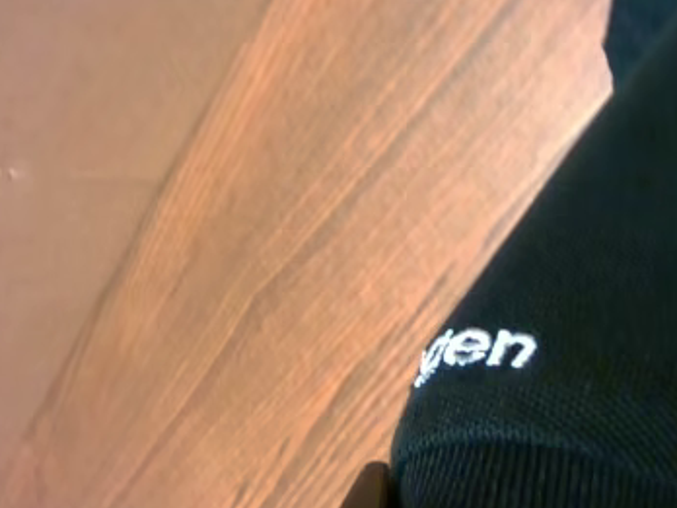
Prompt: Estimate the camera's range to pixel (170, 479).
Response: ~600 mm

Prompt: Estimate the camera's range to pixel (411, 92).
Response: ~399 mm

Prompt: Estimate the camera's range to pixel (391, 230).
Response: ~413 mm

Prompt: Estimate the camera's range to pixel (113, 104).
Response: ~482 mm

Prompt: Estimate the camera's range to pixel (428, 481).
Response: ~82 mm

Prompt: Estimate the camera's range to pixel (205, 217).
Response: ~549 mm

